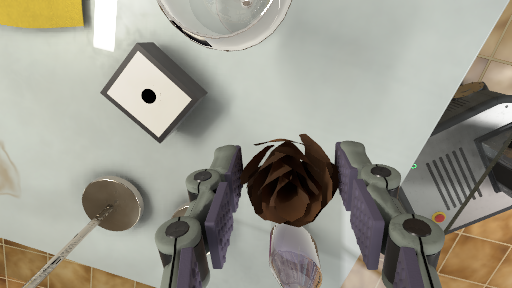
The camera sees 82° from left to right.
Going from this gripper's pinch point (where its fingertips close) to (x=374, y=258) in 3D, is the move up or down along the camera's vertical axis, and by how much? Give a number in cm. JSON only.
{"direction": "down", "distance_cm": 2.2}

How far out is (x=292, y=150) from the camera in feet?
0.47

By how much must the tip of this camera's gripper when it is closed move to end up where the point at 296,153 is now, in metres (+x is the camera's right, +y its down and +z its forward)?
(0.004, -0.013, 0.001)

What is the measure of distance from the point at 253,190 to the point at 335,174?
4.1 cm

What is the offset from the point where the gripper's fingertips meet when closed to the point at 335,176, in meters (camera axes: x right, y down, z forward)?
(0.024, -0.001, 0.006)

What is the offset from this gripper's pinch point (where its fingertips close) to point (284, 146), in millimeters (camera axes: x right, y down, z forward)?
(-1, -16, 10)

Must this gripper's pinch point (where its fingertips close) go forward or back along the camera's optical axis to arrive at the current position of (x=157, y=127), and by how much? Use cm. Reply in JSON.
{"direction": "forward", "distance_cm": 25.2}

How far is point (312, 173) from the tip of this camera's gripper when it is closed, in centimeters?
2.0

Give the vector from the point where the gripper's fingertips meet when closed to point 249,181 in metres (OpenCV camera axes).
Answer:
(-0.019, 0.000, -0.001)

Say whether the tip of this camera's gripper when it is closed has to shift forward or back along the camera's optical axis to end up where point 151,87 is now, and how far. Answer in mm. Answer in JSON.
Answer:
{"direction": "forward", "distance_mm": 234}

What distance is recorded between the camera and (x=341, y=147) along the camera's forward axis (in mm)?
140

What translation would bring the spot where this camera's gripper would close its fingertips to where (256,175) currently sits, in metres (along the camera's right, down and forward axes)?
(-0.015, -0.001, 0.008)

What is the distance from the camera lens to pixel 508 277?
55.30 inches

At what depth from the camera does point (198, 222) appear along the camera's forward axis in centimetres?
9.8

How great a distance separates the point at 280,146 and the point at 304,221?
0.04 meters

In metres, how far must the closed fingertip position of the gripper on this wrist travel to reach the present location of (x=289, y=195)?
0.009

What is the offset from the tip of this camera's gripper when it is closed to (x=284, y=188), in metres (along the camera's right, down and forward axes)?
(-0.001, 0.005, 0.007)

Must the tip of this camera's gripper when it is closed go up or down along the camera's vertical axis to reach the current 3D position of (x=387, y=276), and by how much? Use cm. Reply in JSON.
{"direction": "down", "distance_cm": 2.6}

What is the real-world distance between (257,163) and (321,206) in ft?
0.14

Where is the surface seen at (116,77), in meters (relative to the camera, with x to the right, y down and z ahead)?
(-0.178, -0.085, 0.372)
